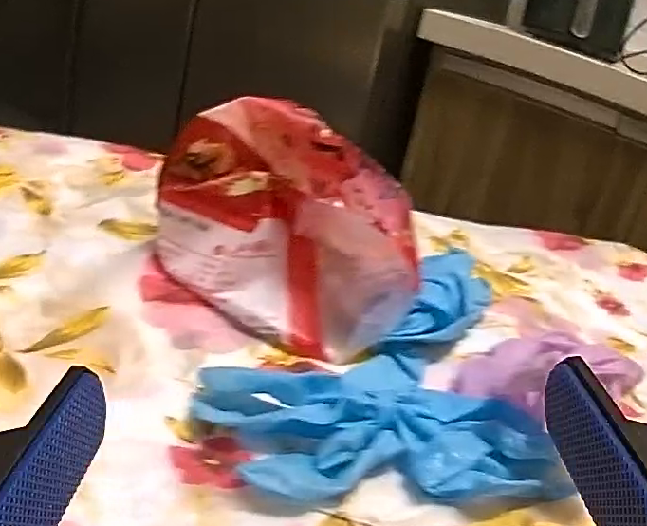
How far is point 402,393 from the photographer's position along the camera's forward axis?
230 mm

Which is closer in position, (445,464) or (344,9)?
(445,464)

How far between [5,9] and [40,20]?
0.322 feet

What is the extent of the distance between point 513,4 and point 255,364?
4.214ft

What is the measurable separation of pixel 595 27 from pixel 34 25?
116.4 cm

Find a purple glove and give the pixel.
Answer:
(543, 359)

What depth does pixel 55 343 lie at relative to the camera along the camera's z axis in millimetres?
229

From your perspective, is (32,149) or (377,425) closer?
(377,425)

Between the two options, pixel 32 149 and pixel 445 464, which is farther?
pixel 32 149

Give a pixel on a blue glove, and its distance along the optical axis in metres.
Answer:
[370, 437], 0.206 metres

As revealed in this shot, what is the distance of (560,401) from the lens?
106 mm

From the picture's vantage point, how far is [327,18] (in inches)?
31.34

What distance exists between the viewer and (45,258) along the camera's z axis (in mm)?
283

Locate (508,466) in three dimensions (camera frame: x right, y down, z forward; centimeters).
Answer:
(7.1, 8.0, 20.6)

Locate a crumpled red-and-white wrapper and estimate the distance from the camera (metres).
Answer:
(285, 226), 0.273 metres

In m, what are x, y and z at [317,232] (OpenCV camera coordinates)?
(-0.003, -0.014, 0.271)

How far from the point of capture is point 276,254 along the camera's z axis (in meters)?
0.28

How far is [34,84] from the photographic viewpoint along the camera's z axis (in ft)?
3.78

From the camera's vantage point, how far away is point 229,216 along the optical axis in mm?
284

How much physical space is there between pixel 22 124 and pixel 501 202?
1042 millimetres
